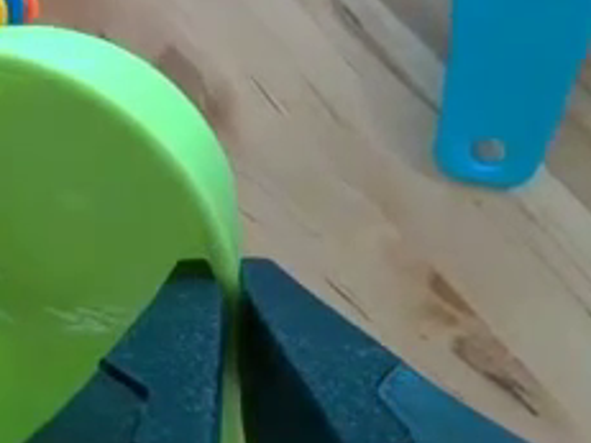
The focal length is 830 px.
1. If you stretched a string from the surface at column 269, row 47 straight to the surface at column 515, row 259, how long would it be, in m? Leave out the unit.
0.099
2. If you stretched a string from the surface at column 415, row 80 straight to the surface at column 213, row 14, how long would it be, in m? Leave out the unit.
0.068
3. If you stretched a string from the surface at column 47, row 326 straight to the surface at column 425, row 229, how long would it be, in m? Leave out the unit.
0.157
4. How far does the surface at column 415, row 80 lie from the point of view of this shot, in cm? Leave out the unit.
26.3
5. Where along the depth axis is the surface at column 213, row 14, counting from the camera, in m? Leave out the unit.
0.270
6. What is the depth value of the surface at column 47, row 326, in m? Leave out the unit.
0.133
